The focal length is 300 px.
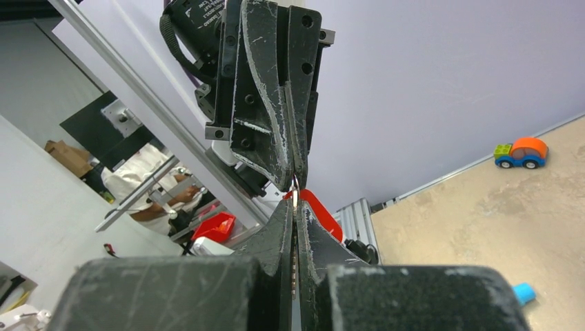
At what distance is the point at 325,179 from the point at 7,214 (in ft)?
7.776

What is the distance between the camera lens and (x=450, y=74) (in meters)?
0.707

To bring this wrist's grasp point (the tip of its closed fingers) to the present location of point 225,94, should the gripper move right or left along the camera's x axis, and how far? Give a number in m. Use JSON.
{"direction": "left", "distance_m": 0.049}

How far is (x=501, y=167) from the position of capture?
71.3 centimetres

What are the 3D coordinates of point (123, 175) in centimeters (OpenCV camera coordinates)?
(-92.4, 3.1, 157.7)

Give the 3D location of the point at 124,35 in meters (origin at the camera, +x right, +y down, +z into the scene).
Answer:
(-0.432, -0.334, 0.737)

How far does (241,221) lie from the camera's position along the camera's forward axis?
4.024 ft

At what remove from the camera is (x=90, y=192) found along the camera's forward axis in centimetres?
265.7

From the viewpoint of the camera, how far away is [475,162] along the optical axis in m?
0.792

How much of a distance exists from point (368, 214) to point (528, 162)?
1.298 ft

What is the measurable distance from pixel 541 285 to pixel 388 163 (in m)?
0.437

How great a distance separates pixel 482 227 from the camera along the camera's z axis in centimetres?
62.7

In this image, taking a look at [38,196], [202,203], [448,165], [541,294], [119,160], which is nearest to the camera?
[541,294]

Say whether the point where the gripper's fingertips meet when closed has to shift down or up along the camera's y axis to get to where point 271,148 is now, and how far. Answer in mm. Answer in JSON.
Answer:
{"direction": "up", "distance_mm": 38}

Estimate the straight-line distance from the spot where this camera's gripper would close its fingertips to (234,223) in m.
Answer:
1.278

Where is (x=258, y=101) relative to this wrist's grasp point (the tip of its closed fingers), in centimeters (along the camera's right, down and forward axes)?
(-2.5, -7.2, 5.3)

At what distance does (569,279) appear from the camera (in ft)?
1.554

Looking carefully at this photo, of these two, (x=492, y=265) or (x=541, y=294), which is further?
(x=492, y=265)

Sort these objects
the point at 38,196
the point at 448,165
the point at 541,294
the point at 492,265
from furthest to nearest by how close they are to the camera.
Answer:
the point at 38,196 → the point at 448,165 → the point at 492,265 → the point at 541,294

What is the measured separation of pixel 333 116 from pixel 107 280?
0.767m

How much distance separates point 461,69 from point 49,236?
275.4 centimetres

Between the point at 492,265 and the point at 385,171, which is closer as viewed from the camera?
the point at 492,265

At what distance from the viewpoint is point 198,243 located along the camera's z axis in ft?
2.838

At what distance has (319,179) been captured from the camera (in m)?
0.882

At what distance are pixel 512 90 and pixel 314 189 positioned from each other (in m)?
0.566

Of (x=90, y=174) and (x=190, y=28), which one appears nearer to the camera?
(x=190, y=28)

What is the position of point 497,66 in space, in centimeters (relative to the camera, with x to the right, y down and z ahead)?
(46.5, -24.1, 69.3)
